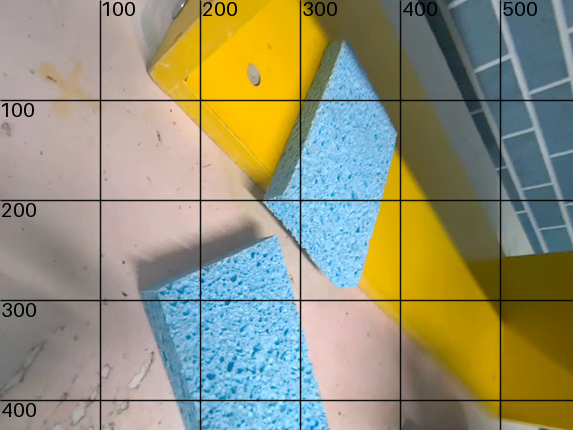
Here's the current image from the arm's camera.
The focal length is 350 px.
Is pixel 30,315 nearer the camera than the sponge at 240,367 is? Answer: yep
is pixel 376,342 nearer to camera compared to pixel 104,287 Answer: nope
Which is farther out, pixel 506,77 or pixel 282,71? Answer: pixel 506,77
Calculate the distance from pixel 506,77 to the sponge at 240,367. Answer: approximately 53.9 centimetres
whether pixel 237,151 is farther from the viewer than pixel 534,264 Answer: nope
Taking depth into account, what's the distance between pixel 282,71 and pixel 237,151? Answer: approximately 5.8 centimetres
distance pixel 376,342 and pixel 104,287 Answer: approximately 21.7 centimetres
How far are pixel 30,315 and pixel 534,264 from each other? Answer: approximately 56.9 centimetres
